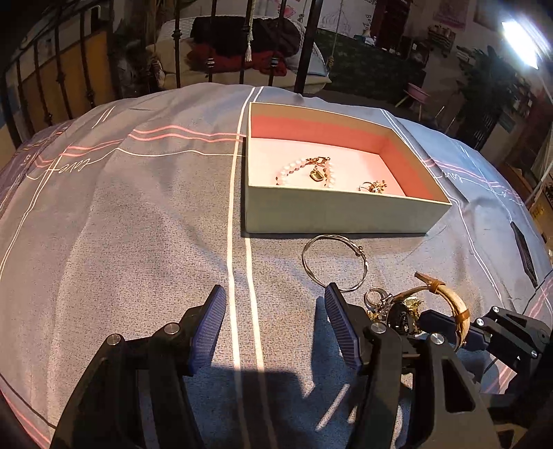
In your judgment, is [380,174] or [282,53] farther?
[282,53]

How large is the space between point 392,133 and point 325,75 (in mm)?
1219

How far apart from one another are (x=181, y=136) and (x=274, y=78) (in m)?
1.105

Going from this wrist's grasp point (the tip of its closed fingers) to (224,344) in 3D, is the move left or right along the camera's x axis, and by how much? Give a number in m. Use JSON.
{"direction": "left", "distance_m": 0.029}

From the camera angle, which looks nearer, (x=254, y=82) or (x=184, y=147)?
(x=184, y=147)

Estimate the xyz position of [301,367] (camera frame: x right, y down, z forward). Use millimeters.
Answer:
(15, 78, 105)

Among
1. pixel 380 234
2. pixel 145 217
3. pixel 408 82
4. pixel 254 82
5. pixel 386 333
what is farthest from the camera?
pixel 408 82

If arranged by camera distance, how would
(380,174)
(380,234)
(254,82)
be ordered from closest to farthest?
(380,234), (380,174), (254,82)

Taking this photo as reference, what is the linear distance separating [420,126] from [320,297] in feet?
1.825

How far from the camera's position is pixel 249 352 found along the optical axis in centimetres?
10.7

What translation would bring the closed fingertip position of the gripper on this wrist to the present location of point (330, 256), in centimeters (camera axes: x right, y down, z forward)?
(4.2, -1.7, 2.8)

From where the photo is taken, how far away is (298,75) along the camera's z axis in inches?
25.45

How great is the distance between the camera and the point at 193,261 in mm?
134

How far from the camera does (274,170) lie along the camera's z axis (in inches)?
8.37

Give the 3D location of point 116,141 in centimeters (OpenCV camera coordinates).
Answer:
(-22.0, -12.6, 21.1)

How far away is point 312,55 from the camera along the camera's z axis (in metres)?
1.072

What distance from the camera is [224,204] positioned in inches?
6.79

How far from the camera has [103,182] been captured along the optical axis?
6.25 inches

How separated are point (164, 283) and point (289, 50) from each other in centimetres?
153.1

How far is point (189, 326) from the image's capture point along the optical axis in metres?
0.077

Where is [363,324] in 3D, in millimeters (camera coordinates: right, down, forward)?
(37, 38, 78)

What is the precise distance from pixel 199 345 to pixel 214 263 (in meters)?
0.072

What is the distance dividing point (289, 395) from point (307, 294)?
0.067m

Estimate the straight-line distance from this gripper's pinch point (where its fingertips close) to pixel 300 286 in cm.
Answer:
1.9

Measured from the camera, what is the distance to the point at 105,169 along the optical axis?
16.6 centimetres

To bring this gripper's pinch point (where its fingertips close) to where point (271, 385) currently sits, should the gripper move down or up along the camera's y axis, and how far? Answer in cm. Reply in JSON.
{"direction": "down", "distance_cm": 5.0}
